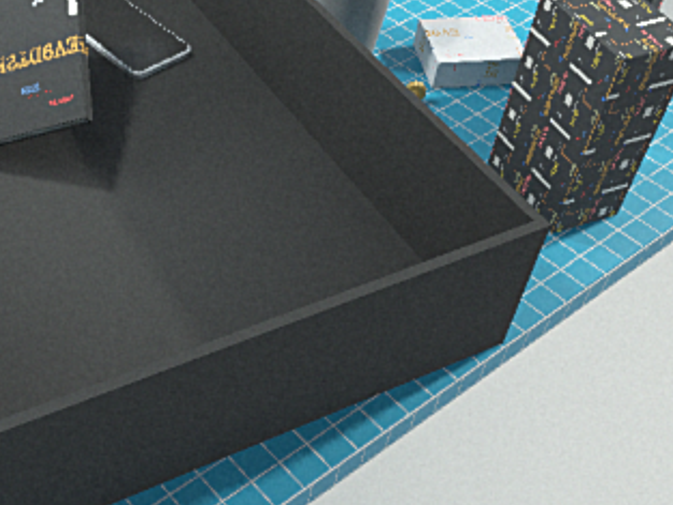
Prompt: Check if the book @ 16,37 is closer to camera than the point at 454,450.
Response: Yep

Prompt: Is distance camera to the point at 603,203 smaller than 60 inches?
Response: Yep

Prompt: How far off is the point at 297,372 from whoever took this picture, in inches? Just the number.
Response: 24.3

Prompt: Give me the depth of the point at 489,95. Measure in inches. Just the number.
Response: 37.5

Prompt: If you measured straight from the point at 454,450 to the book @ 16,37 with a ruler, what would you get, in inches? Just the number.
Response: 44.7

